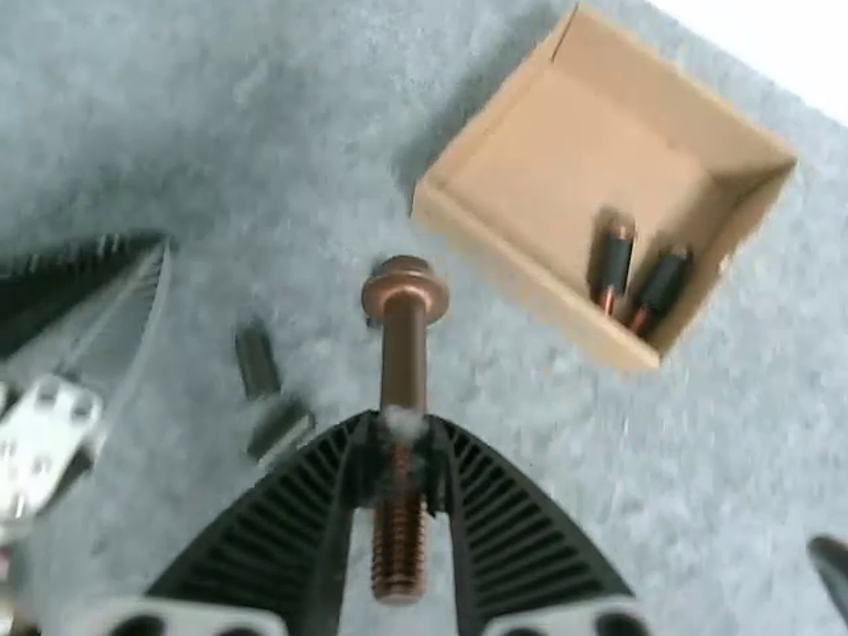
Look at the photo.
> Rotate the picture 90 degrees clockwise: which edge, top or bottom, is the box at pixel (596, 126) now closer to?
Bottom
> If the camera had to face away from the box at pixel (596, 126), which way would it rotate, right or left?
Left
